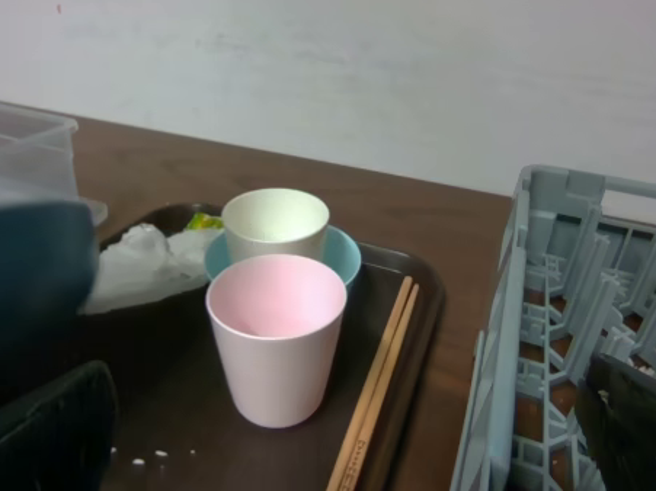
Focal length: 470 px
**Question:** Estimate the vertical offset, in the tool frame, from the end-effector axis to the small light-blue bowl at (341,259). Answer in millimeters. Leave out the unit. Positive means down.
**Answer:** 107

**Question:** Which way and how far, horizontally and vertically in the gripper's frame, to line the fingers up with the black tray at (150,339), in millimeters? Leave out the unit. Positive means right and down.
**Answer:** (-138, 144)

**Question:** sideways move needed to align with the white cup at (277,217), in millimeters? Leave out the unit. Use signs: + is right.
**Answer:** -48

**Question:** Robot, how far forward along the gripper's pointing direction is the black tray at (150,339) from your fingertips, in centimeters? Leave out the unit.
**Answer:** 20.4

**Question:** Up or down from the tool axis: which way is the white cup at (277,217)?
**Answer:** down

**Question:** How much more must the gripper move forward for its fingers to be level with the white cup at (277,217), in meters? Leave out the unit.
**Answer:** 0.256

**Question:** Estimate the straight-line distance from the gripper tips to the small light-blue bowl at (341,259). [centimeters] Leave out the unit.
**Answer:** 27.9

